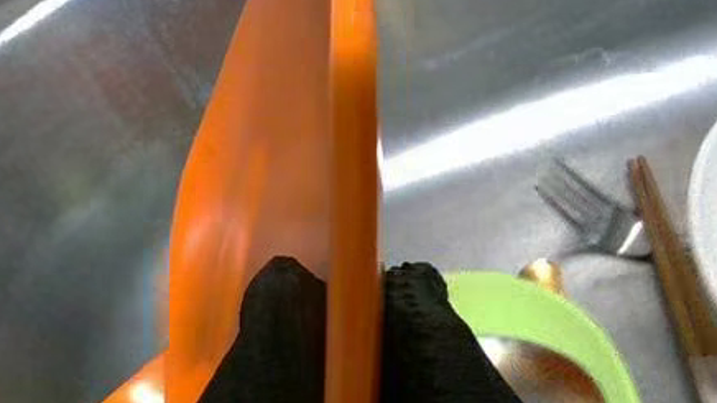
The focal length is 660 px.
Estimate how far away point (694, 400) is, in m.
0.235
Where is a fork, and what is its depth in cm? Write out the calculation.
Position in the image: (609, 227)
Endpoints: (536, 186), (641, 259)
Size in pixels = √((641 − 536)² + (259 − 186)²) = 128 px
Physical size ≈ 5.7 cm
Depth = focal length × physical size / size in pixels = 660 × 5.7 / 128 = 29.4 cm
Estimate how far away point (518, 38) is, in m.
0.317
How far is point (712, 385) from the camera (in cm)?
23.0
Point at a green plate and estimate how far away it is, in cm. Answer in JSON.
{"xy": [500, 305], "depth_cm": 25.9}
